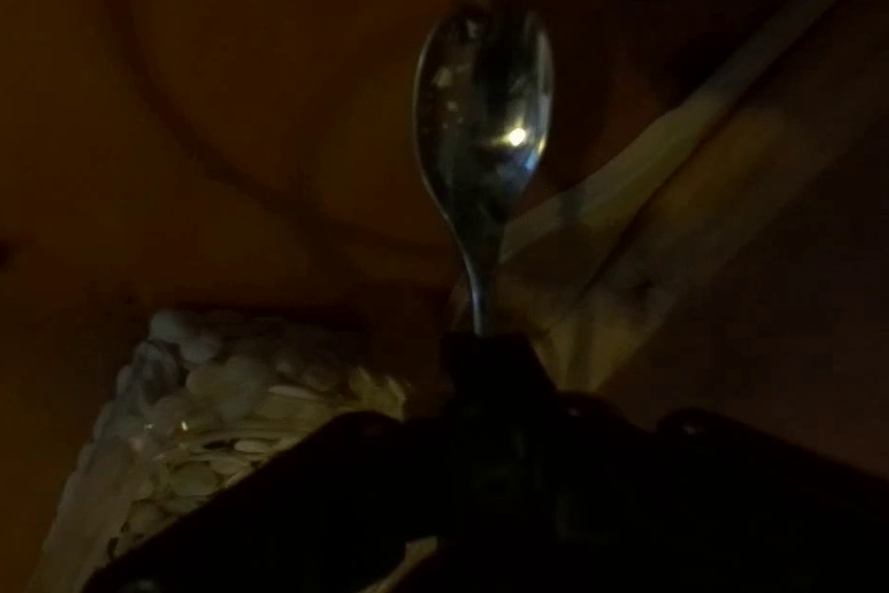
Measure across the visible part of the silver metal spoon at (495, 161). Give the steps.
Actual size ~ 2.8 cm
Endpoints: (418, 161), (540, 161)
Size in pixels = 540 - 418 = 122 px
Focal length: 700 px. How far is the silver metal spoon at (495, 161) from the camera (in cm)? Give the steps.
Depth = focal length * actual size / size in pixels = 700 * 2.8 / 122 = 16.1 cm
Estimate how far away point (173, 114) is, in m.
0.189
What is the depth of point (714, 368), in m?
0.255
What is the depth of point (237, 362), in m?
0.225
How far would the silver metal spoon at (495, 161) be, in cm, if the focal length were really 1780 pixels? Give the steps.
Depth = focal length * actual size / size in pixels = 1780 * 2.8 / 122 = 40.9 cm
